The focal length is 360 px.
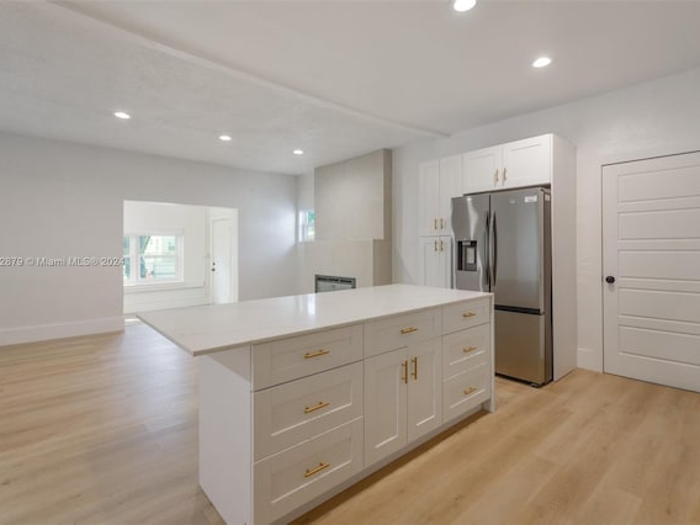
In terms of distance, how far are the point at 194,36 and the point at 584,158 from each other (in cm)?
356

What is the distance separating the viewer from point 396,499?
1737mm

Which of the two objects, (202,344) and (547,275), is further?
(547,275)

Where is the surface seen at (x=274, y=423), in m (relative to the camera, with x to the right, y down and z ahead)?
(-0.31, 0.65, 1.47)

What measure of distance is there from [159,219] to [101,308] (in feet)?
9.30

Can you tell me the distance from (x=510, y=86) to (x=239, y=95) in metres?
2.53

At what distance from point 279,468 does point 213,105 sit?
11.4 feet

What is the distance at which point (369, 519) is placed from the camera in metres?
1.61

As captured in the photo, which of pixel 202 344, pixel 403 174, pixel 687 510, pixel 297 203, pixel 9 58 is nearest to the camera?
pixel 202 344

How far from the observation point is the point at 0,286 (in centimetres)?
469

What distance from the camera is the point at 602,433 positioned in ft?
7.59

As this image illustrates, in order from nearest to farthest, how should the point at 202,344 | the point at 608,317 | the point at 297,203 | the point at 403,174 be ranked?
1. the point at 202,344
2. the point at 608,317
3. the point at 403,174
4. the point at 297,203

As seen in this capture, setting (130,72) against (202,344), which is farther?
(130,72)

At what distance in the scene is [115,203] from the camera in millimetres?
5449

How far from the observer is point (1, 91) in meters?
3.44

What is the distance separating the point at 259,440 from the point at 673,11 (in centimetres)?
337

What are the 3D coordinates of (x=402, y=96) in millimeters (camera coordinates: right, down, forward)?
(520, -1633, 3536)

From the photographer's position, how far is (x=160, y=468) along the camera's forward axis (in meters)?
2.04

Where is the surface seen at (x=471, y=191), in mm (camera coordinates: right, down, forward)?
(1299, -757, 3808)

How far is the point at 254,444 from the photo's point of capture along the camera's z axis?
4.63 feet

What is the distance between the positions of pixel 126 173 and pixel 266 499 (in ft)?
18.2

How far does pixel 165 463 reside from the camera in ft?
6.84

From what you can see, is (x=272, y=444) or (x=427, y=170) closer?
(x=272, y=444)
